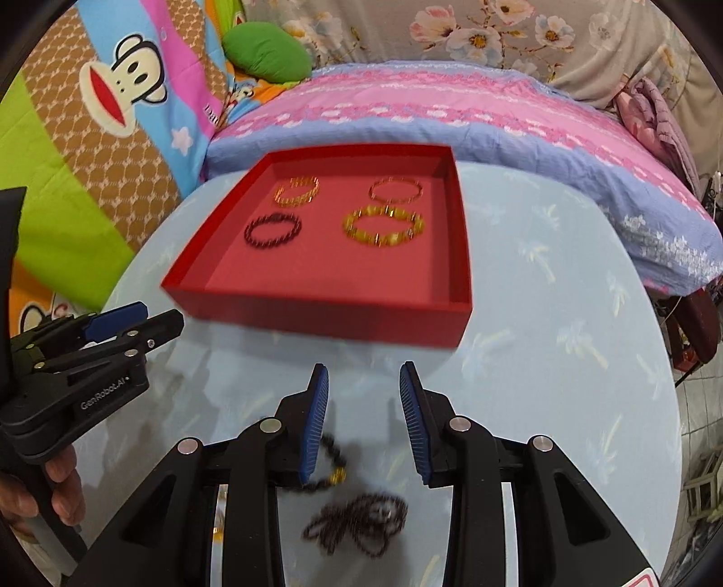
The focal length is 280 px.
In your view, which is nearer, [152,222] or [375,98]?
[152,222]

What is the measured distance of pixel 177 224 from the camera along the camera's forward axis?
347mm

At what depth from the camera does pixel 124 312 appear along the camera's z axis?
150 mm

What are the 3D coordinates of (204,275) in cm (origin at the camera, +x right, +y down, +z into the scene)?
(-16.0, -2.9, 25.1)

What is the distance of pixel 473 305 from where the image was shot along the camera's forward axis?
0.685 feet

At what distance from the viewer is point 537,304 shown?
7.92 inches

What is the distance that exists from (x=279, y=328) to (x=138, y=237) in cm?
33.6

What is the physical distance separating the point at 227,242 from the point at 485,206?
290 millimetres

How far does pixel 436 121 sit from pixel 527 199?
0.213m

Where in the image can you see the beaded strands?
(357, 519)

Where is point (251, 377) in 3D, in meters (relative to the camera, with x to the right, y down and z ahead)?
(-0.083, 0.055, 0.194)

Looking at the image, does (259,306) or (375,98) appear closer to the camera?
(259,306)

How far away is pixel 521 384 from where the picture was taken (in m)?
0.167

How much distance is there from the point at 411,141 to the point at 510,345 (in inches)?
13.46

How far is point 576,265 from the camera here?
22.0 centimetres

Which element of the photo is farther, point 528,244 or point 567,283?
point 528,244

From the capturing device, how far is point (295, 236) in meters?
0.281

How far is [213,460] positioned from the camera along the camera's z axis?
65 mm
